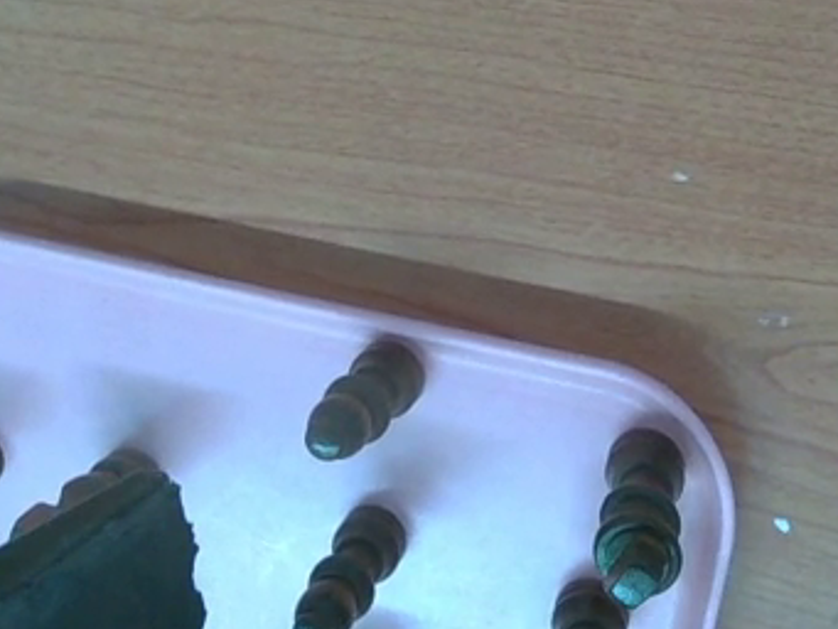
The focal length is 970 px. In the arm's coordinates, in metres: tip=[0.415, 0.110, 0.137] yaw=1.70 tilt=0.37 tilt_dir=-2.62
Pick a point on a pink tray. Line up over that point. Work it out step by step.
Pink tray: pixel (82, 355)
Spot straight below the gripper: (651, 294)
Gap right in the picture ~ -0.140 m
Gap up in the picture ~ -0.020 m
Picture right, in the arm's axes = (cos(yaw), sin(yaw)) = (cos(1.70), sin(1.70)) = (-0.129, 0.992)
Picture up, in the arm's axes = (-sin(yaw), cos(yaw)) = (-0.992, -0.129)
Move = gap right * picture right + gap up * picture up = -0.140 * (-0.129, 0.992) + (-0.020) * (-0.992, -0.129) = (0.038, -0.136) m
New position = tip + move = (0.415, 0.110) + (0.038, -0.136) = (0.453, -0.026) m
Length of the move = sqrt(0.038**2 + (-0.136)**2) = 0.141 m
Lined up before moving (within 0.02 m)? 0.141 >= 0.02, so no
